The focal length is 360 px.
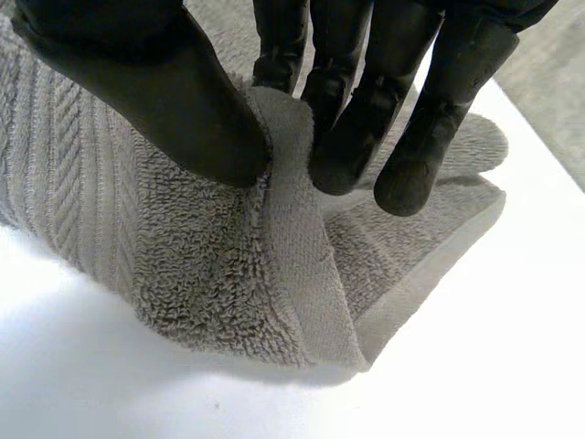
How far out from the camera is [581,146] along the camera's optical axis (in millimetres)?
521

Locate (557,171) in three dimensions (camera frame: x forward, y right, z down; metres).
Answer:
(0.506, 0.380, -0.064)

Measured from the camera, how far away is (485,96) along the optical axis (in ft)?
1.76

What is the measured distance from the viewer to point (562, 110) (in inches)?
21.03

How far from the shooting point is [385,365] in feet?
0.75

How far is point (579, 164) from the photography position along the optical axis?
20.71 inches

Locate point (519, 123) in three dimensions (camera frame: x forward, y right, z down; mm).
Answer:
(543, 351, -141)

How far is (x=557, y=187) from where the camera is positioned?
0.47 meters

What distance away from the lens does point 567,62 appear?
20.64 inches

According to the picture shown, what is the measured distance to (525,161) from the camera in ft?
1.54

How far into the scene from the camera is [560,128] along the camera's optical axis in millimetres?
539

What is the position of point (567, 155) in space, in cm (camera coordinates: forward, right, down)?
(53.6, 41.8, -9.1)
